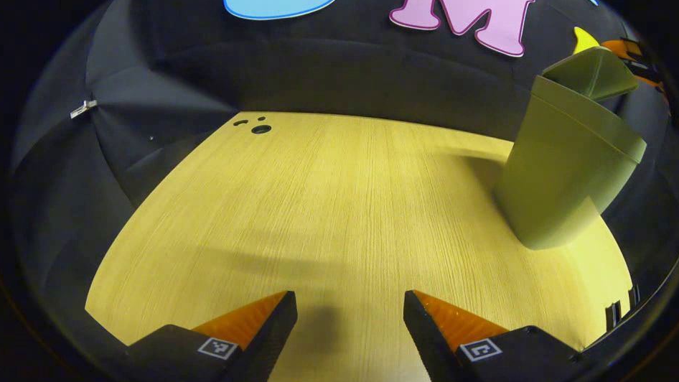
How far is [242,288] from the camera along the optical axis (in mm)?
237

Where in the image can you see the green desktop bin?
(563, 166)

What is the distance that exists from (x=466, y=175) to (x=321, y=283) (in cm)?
39.5

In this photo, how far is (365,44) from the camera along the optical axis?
42.8 centimetres

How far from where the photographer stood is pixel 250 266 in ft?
0.87

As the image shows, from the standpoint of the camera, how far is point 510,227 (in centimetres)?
32.7

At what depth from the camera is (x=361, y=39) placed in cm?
42.0

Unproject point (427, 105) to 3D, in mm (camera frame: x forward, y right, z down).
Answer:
(549, 234, -262)

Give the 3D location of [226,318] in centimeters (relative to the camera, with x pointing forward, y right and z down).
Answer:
(9.9, -6.4, 8.0)

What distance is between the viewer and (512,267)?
0.867 feet

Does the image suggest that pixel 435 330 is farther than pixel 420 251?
No

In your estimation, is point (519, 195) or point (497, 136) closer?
point (519, 195)

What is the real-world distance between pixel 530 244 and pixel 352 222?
0.31 meters

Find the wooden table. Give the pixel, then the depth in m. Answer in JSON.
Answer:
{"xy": [320, 217], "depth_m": 0.342}

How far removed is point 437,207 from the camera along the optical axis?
1.211 feet

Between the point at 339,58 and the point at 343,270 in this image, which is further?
the point at 339,58

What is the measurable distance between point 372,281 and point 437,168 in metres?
0.32

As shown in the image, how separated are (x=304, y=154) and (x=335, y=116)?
243mm

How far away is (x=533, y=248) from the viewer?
28.1cm
